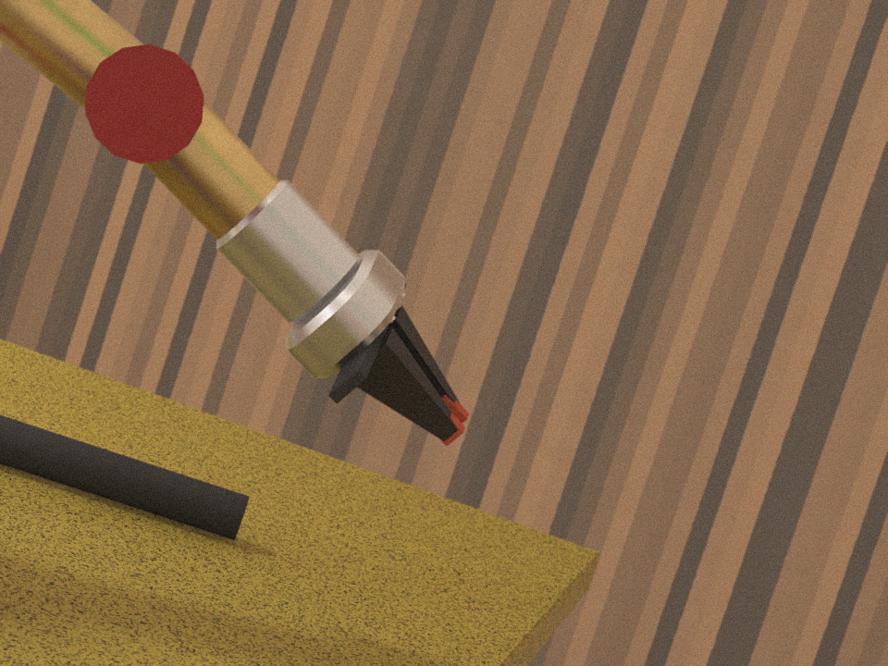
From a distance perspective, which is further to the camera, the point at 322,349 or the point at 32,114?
the point at 32,114

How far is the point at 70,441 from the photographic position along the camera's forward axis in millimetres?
1223

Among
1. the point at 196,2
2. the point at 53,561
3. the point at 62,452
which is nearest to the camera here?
the point at 53,561

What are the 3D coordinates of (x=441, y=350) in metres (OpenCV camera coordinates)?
(-0.004, 0.028, 3.754)

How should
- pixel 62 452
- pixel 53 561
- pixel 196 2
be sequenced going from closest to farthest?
1. pixel 53 561
2. pixel 62 452
3. pixel 196 2

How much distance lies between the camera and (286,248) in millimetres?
1071

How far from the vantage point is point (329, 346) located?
1067 mm

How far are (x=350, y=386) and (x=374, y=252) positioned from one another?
0.092 meters

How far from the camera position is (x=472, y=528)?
152.9 cm

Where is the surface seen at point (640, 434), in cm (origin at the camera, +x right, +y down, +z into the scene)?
(31.3, 16.1, 362.8)

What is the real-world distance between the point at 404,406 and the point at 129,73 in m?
0.205

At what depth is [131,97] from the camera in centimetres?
104.8

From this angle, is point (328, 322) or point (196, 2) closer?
point (328, 322)

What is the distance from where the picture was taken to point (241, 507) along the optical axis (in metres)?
1.220

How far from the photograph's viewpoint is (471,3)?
3758mm

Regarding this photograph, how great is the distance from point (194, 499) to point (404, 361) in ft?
0.625

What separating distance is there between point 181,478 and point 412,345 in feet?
0.603

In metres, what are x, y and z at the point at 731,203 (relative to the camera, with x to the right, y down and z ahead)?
(0.453, -0.205, 3.590)

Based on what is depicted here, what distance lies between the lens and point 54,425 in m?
1.399

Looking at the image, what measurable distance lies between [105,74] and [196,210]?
7.8cm

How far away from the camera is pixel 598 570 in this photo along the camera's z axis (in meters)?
3.644

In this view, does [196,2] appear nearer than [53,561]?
No

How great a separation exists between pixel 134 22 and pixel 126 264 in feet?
1.387
